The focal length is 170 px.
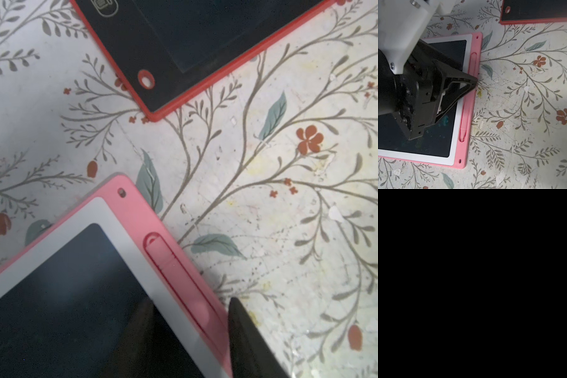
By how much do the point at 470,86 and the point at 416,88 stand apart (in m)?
0.077

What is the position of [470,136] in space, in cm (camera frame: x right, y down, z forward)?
(-0.2, 5.3, 23.7)

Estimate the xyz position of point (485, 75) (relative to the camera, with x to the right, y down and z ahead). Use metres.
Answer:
(0.020, -0.025, 0.256)

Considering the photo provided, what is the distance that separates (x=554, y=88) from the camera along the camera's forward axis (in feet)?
0.671

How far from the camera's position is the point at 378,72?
166 millimetres

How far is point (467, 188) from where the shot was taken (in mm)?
215

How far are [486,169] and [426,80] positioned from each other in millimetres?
121

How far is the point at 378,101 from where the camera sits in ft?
0.551

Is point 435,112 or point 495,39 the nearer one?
point 435,112

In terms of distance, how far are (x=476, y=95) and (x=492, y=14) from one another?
12.4 centimetres

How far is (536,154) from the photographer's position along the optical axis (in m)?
0.190

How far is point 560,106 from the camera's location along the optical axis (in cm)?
19.5

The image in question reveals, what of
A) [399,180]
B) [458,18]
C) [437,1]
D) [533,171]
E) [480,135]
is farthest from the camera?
[458,18]

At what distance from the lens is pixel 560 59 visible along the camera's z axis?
0.698ft

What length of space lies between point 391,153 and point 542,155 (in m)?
0.218

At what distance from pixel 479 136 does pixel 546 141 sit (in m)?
0.087

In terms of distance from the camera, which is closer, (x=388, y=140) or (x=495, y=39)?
(x=495, y=39)

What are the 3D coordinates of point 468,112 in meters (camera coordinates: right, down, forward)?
(-0.004, 0.023, 0.244)

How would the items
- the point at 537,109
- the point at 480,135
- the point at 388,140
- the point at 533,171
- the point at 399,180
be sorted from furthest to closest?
the point at 388,140
the point at 399,180
the point at 480,135
the point at 537,109
the point at 533,171

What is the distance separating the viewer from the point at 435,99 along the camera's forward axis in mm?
182

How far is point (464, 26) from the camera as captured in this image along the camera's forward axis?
0.302 metres

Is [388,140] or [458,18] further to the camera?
[458,18]

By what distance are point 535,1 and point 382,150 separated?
1.007 ft
